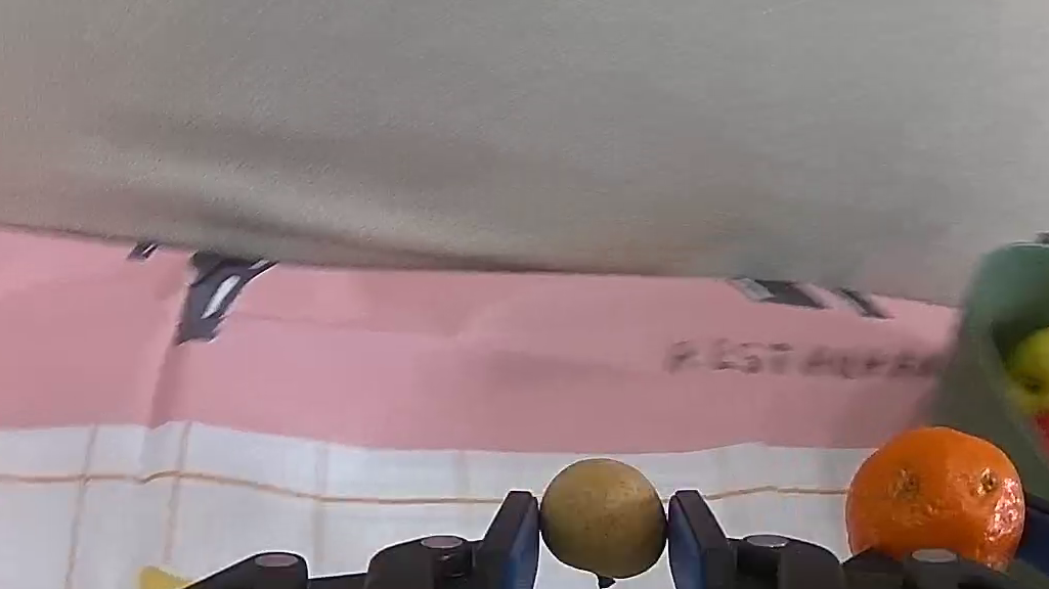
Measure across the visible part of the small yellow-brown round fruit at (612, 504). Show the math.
Physical size ≈ 2.3 cm
Opposite edges: (578, 569), (633, 466)
Size in pixels = √((633 - 578)² + (569 - 466)²) = 117 px
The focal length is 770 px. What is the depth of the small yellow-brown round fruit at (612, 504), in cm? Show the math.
Distance = focal length × physical size / size in pixels = 770 × 2.3 / 117 = 15.1 cm
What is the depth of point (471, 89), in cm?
32.0
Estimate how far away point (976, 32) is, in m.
0.36
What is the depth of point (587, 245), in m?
0.37
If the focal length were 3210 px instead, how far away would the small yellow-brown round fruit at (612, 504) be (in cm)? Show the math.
Distance = focal length × physical size / size in pixels = 3210 × 2.3 / 117 = 63.1 cm
